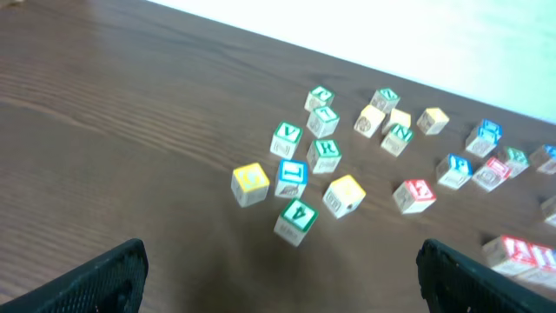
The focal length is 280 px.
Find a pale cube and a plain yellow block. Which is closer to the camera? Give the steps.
Pale cube: pixel (288, 133), depth: about 34.9 cm
Plain yellow block: pixel (249, 174), depth: about 29.8 cm
Comparison: 29.8 < 34.9
Closer: plain yellow block
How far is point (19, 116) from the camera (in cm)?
32.6
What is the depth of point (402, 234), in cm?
32.3
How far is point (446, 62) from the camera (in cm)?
52.5
